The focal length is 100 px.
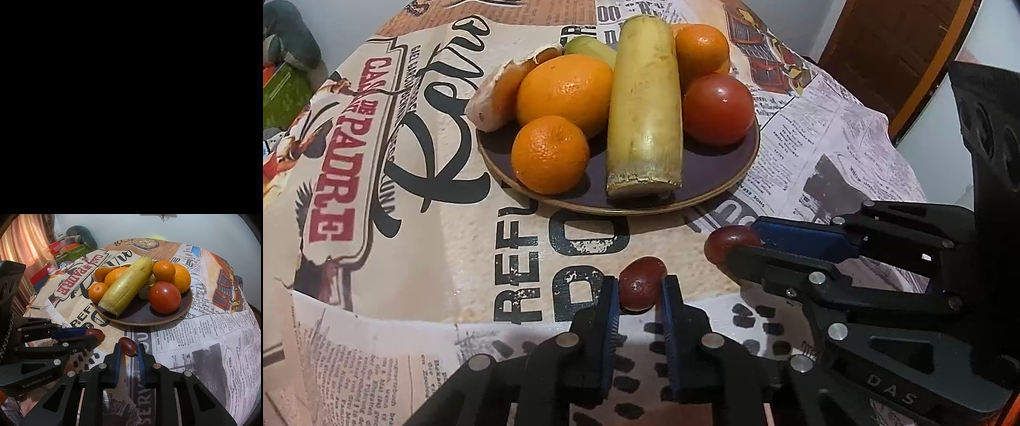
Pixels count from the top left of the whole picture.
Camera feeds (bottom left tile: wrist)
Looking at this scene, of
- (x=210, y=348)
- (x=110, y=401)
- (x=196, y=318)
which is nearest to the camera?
(x=110, y=401)

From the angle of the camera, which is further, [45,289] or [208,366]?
[45,289]

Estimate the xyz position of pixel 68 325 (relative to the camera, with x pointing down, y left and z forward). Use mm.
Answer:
(10, 117, 167)

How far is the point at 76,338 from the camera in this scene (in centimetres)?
11.0

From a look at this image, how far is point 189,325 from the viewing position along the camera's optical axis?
0.142 metres

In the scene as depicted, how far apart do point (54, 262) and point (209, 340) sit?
182.9 cm

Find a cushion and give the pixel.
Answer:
(86,233)

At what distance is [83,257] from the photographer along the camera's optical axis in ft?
1.084

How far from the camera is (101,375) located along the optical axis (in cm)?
6.8

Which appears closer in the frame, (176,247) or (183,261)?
(183,261)

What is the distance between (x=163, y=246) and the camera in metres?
0.366

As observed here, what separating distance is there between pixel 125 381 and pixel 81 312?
0.499 ft

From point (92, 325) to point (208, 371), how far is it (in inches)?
7.64

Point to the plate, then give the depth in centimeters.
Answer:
(147, 323), 12.8 centimeters

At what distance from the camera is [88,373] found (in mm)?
67

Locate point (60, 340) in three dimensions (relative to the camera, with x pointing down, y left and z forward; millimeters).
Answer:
(23, 79, 94)

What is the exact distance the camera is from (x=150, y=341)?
0.133 metres

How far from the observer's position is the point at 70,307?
202 mm

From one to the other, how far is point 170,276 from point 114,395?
0.167 metres
